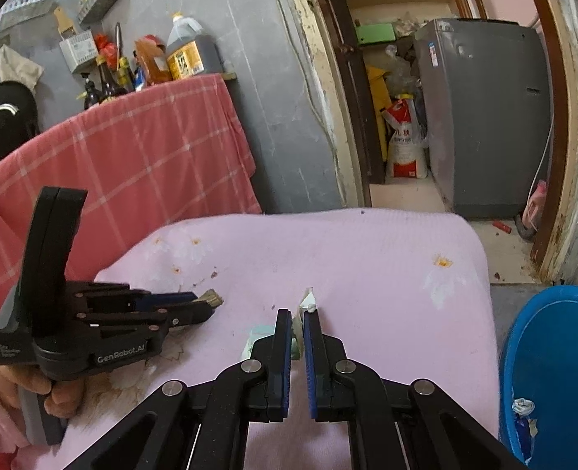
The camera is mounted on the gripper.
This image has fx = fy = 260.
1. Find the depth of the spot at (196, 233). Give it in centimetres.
32.0 centimetres
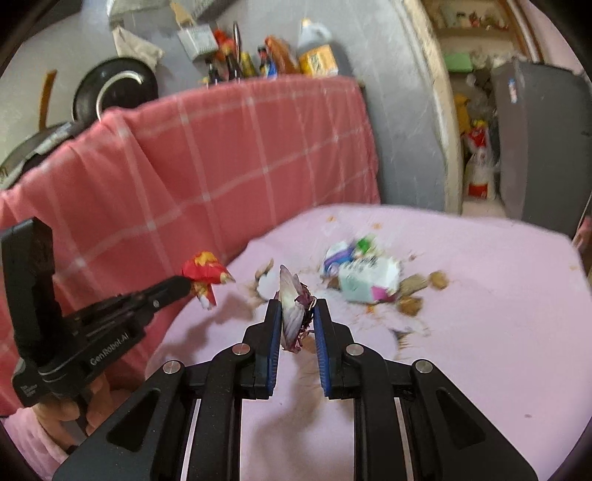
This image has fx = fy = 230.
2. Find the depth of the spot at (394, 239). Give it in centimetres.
25.6 centimetres
